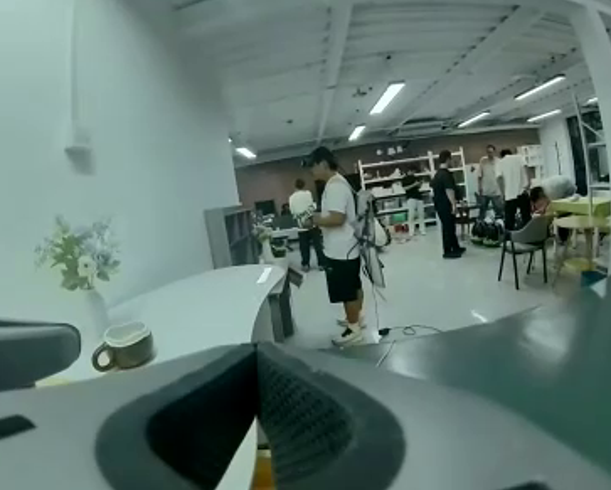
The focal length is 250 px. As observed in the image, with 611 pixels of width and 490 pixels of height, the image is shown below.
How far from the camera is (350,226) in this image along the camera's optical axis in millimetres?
1923

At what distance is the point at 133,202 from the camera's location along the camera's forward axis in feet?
2.90

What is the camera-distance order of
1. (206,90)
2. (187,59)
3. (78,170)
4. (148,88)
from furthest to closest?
(206,90) > (187,59) > (148,88) > (78,170)

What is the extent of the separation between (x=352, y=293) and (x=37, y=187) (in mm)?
2005

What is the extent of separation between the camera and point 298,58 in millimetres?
2421

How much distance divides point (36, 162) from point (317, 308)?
8.625ft

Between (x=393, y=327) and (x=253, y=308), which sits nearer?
(x=253, y=308)

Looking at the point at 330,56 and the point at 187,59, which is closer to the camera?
the point at 187,59

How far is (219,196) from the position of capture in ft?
6.48

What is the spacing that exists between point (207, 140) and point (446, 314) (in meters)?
2.56

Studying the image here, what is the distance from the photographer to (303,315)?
2.64 meters

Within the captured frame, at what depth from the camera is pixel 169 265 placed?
111.7 centimetres

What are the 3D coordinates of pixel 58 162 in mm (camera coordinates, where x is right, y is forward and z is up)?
(-719, 507, 234)

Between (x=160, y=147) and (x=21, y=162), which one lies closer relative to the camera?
(x=21, y=162)

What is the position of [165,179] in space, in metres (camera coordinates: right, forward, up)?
(-0.715, 1.152, 0.336)

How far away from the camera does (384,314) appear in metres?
2.44

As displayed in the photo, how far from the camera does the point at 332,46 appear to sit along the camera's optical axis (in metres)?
2.15

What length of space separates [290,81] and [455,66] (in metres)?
2.38

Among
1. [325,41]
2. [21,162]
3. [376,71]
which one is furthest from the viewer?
[376,71]

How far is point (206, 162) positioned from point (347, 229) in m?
1.18

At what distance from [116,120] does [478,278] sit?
11.622 ft

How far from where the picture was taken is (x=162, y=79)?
113.4 cm

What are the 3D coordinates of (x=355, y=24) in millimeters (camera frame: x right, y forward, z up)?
(578, 1959, 2079)
